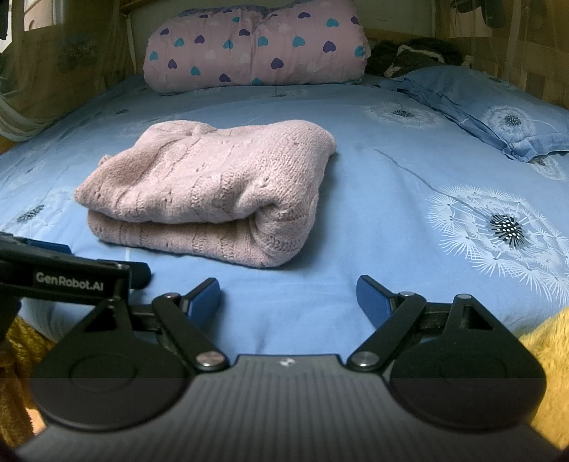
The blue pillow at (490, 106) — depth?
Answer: 398 mm
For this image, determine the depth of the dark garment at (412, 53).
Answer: 995 mm
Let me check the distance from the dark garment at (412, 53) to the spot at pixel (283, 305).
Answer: 1356 mm
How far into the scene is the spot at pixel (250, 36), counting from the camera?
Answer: 758 mm
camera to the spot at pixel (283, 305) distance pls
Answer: 151 mm
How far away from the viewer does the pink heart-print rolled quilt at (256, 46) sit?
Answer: 765 mm
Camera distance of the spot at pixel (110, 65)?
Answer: 1152 mm
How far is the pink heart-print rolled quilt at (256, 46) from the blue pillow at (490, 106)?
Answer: 744 mm
